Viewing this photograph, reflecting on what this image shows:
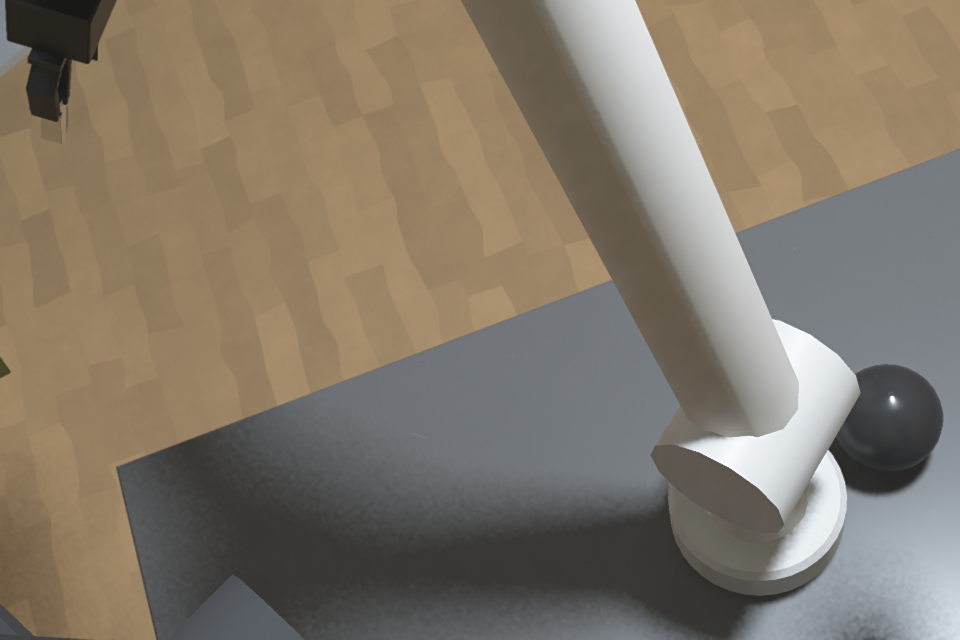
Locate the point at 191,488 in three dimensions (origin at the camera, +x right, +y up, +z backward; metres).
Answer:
(-0.196, -0.114, -1.065)

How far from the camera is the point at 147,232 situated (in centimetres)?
228.0

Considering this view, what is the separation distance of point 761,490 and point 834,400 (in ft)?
0.229

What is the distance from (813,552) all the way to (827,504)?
32 millimetres

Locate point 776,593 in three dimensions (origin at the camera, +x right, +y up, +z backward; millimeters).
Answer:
(182, -167, -961)

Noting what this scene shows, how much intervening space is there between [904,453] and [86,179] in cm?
165.9

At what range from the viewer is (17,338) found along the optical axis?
2227mm

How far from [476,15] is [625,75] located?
0.067m

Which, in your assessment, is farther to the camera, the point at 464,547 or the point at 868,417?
the point at 464,547

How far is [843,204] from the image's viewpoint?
42.92 inches

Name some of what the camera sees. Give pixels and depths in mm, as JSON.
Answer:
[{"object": "ball", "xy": [892, 419], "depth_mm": 941}]

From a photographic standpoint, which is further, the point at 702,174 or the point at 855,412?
the point at 855,412

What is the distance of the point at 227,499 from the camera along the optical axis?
1.057 meters

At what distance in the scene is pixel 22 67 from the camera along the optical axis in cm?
247.3

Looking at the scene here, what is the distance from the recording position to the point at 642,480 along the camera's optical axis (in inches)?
39.98

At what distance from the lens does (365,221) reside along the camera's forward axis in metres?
2.228

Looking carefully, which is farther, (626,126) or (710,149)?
(710,149)

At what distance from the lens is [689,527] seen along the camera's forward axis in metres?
0.958
